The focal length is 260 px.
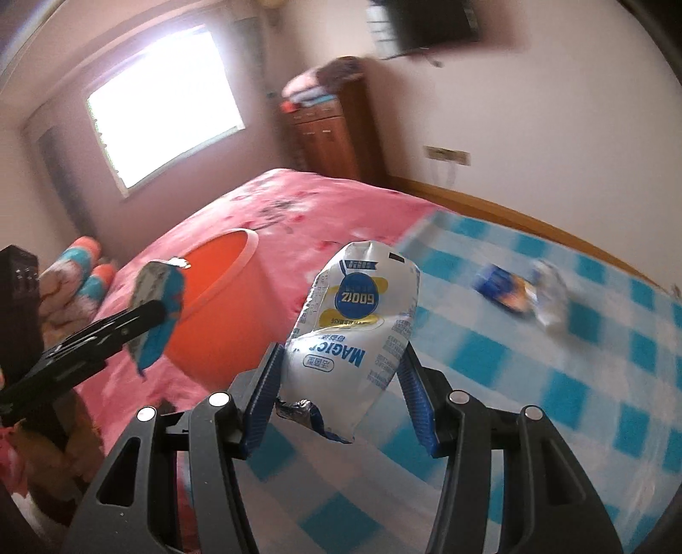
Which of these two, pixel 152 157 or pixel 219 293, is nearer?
pixel 219 293

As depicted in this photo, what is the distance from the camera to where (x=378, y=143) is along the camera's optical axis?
1901mm

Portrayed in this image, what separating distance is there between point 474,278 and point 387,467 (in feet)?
0.842

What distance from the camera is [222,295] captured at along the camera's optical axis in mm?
244

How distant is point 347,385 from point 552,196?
4.931 ft

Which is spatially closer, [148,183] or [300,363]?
[300,363]

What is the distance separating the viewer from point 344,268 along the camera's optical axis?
0.122 meters

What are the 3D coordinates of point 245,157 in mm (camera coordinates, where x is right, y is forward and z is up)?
(-1015, 2362, 1294)

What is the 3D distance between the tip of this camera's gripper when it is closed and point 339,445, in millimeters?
150

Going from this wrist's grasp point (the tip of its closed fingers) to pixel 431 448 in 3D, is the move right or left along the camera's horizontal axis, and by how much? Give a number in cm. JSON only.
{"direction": "right", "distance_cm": 2.6}

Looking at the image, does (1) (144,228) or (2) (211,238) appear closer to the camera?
(2) (211,238)

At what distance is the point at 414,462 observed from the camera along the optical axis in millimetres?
188

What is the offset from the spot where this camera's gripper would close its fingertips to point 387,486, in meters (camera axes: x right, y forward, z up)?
(0.037, 0.047, -0.143)

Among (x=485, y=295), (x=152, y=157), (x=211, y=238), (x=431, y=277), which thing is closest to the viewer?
(x=485, y=295)

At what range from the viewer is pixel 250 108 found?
7.011 feet

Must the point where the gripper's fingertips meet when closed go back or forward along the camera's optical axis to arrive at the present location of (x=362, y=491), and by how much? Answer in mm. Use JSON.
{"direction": "forward", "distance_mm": 49}

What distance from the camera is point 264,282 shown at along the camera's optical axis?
31.5cm

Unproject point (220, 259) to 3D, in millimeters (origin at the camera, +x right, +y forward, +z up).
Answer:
(-199, 391, 37)

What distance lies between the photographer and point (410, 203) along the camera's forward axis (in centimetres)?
72.5

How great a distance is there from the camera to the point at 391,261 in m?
0.123

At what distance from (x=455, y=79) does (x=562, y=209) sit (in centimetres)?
91.4

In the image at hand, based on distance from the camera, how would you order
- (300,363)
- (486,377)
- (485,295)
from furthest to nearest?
(485,295), (486,377), (300,363)

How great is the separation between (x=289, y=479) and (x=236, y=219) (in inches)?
43.20

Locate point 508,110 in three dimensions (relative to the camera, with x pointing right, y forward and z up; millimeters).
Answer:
(836, 922, 872)

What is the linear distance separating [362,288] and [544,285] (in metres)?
0.266

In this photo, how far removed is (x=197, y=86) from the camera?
5.951 feet

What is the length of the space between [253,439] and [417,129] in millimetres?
1894
